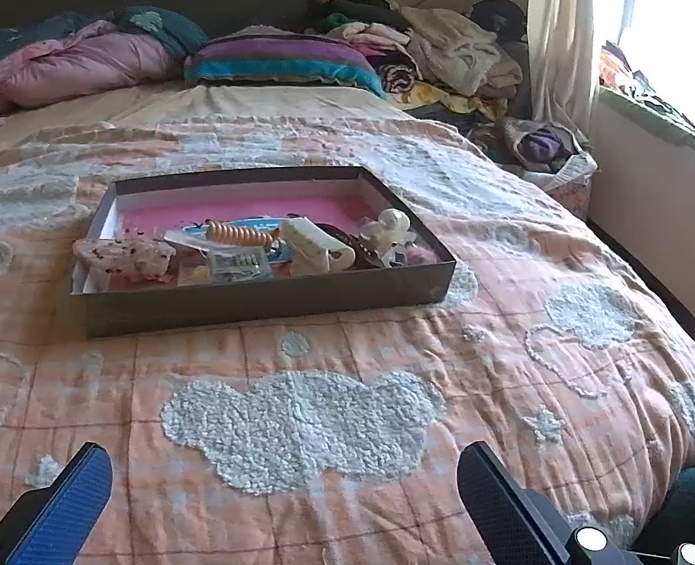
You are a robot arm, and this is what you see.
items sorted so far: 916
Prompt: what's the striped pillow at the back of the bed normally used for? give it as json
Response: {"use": "resting your head on while sleeping or lying down"}

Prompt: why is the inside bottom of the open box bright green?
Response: it's not green, the inside bottom of the box is pink.

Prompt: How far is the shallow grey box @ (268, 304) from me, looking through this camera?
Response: 0.306 metres

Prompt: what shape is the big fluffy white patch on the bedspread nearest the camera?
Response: like a puffy cloud

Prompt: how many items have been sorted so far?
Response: 916 items

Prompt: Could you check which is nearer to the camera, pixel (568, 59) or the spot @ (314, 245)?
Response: the spot @ (314, 245)

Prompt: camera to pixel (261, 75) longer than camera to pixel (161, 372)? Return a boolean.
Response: true

